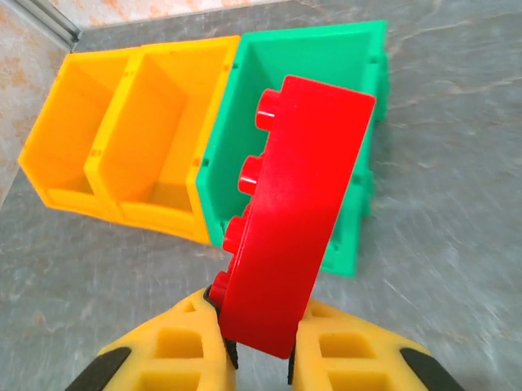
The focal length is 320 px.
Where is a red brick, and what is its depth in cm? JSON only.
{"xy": [294, 212], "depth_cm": 7.1}
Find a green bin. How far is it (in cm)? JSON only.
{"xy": [224, 155], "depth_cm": 25.6}
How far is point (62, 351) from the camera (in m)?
0.338
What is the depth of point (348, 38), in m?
0.238
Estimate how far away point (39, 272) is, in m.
0.391
